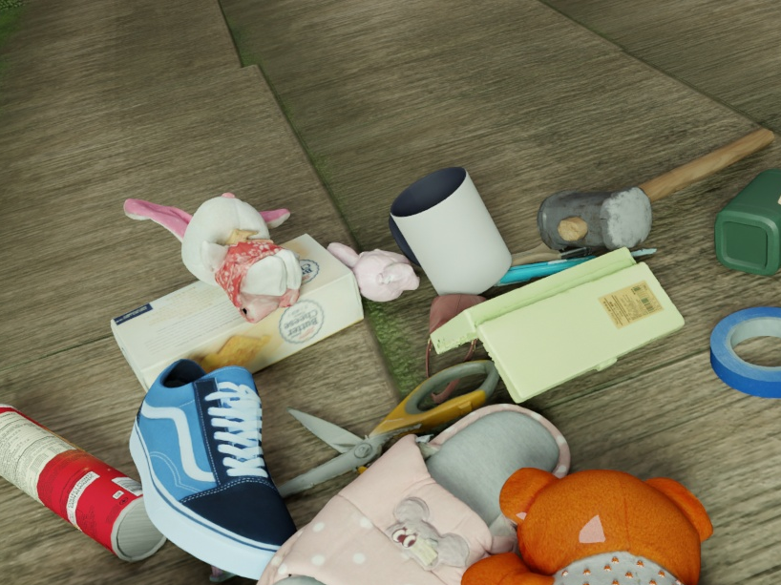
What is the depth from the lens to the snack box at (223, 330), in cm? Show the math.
Opposite edges: (130, 367), (351, 272)
Physical span parallel to the image plane ≈ 22.2 cm
Span in the image = √((351 − 130)² + (367 − 272)²) = 241 px
Focal length ≈ 880 px
Distance = focal length × physical span ÷ span in the image = 880 × 22.2 ÷ 241 = 81.1 cm
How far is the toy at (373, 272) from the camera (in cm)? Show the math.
Opposite edges: (329, 251), (411, 265)
Physical span parallel to the image plane ≈ 8.1 cm
Span in the image = √((411 − 329)² + (265 − 251)²) = 83 px
Distance = focal length × physical span ÷ span in the image = 880 × 8.1 ÷ 83 = 85.9 cm
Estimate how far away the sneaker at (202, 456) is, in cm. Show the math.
Opposite edges: (181, 359), (241, 577)
Physical span parallel to the image plane ≈ 15.9 cm
Span in the image = √((241 − 181)² + (577 − 359)²) = 226 px
Distance = focal length × physical span ÷ span in the image = 880 × 15.9 ÷ 226 = 61.9 cm
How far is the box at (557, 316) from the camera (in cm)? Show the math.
Opposite edges: (437, 353), (650, 268)
Physical span parallel to the image plane ≈ 18.7 cm
Span in the image = √((650 − 437)² + (353 − 268)²) = 229 px
Distance = focal length × physical span ÷ span in the image = 880 × 18.7 ÷ 229 = 71.9 cm
